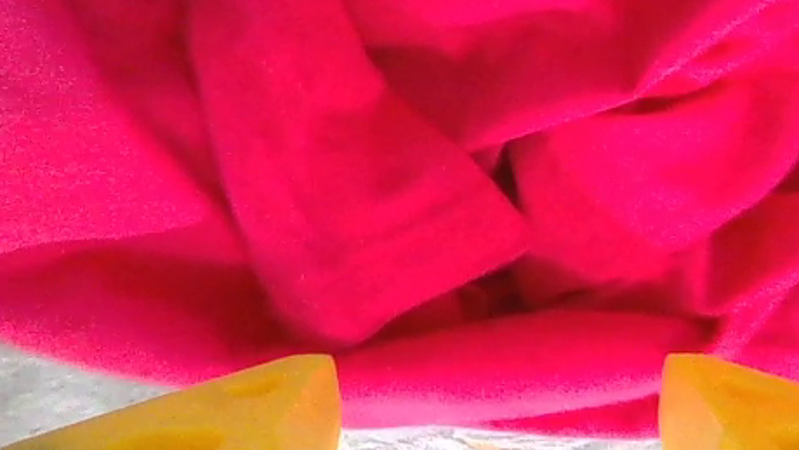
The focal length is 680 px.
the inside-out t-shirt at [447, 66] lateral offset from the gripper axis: 1.5 centimetres to the left
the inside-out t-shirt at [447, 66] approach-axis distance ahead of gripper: 11.2 centimetres
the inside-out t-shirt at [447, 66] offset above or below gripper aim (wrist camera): 0.7 centimetres up
